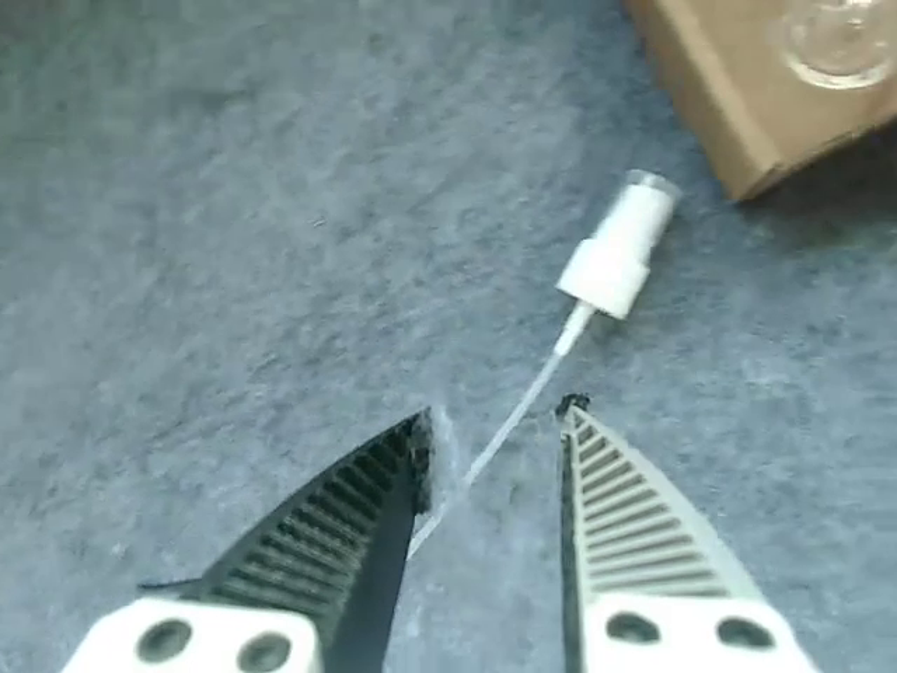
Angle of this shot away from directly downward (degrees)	16
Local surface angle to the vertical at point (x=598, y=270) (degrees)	78
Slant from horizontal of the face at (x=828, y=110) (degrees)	3
